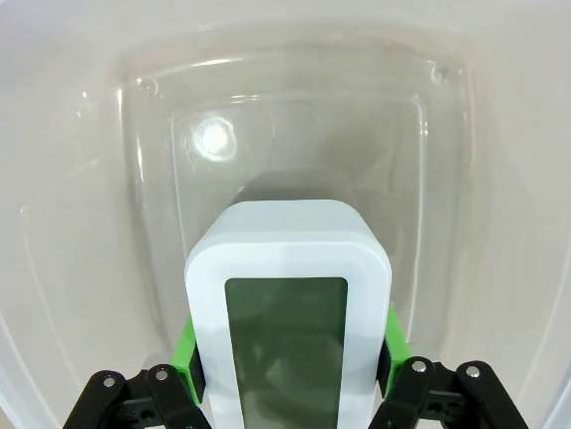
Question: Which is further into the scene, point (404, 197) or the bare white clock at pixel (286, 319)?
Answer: point (404, 197)

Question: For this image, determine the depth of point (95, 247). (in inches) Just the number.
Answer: 7.0

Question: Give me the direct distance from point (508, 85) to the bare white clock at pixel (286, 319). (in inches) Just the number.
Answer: 5.4

